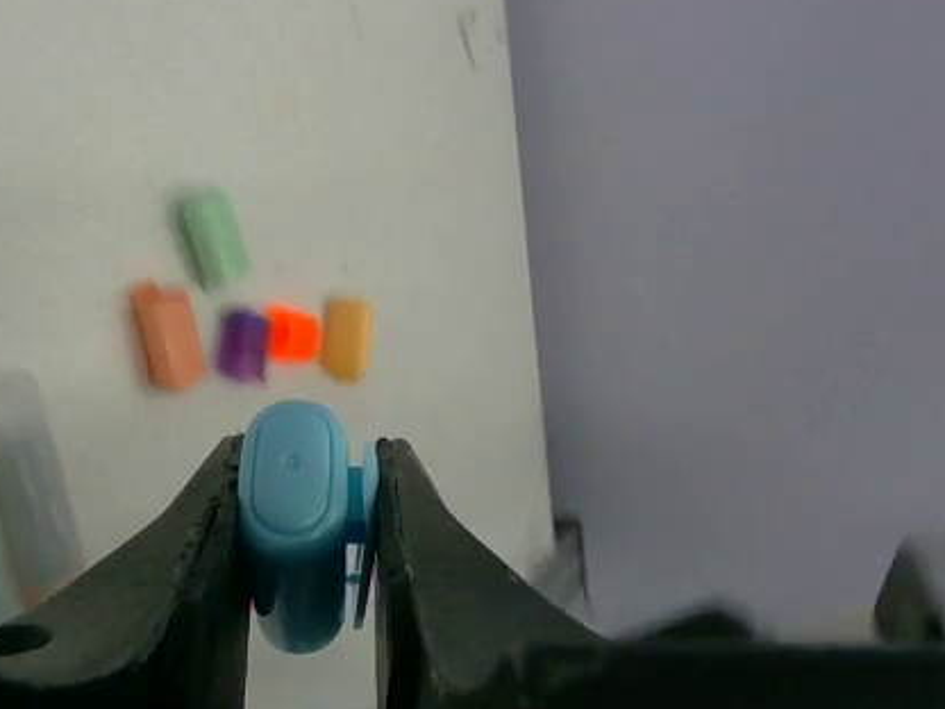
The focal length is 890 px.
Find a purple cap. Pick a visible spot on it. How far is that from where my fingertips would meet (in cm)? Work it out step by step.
Where the fingertips would meet: at (330, 449), depth ≈ 14.8 cm
Purple cap: at (246, 330), depth ≈ 40.0 cm
Forward = object depth - fingertip depth = 40.0 - 14.8 = 25.2 cm
Right of the fingertips ≈ -5.2 cm
Down from the fingertips ≈ -1.2 cm
Straight-line distance = √(forward² + right² + down²) = √(25.2² + (-5.2)² + (-1.2)²) = 25.8 cm
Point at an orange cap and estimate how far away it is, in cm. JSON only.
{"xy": [291, 328], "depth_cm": 43.3}
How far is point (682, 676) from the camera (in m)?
0.033
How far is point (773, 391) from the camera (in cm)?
73.7
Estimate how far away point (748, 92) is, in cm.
71.6
